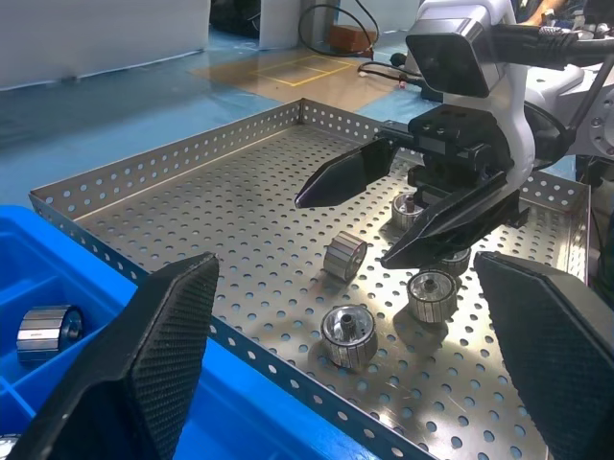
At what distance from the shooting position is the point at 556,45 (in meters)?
0.15

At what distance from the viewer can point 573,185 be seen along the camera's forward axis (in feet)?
1.39

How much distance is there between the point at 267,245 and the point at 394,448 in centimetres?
20.0

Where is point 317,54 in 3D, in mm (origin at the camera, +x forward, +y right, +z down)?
(1060, 27, -507)

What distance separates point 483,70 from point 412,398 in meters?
0.18

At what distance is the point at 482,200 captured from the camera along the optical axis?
0.587 ft

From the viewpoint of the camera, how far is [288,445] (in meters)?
0.15

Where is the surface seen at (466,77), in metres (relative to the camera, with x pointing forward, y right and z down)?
(0.179, 0.077, -0.075)

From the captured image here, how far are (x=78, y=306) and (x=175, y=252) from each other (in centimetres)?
10.4

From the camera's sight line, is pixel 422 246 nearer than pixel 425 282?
Yes

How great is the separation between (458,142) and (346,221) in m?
0.19

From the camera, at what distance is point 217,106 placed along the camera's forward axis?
614mm

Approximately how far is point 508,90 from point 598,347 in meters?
0.17

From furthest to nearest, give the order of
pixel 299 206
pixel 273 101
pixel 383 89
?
pixel 383 89
pixel 273 101
pixel 299 206

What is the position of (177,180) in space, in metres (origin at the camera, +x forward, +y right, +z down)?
(0.414, -0.144, -0.056)

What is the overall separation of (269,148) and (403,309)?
31.0 cm

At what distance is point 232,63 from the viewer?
33.79 inches

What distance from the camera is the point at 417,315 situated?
0.900ft

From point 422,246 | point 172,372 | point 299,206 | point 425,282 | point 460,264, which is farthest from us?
point 460,264

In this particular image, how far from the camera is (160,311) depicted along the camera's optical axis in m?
0.07

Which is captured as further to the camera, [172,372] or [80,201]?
[80,201]

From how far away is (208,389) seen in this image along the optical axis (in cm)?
16.8

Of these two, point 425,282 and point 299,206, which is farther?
point 425,282
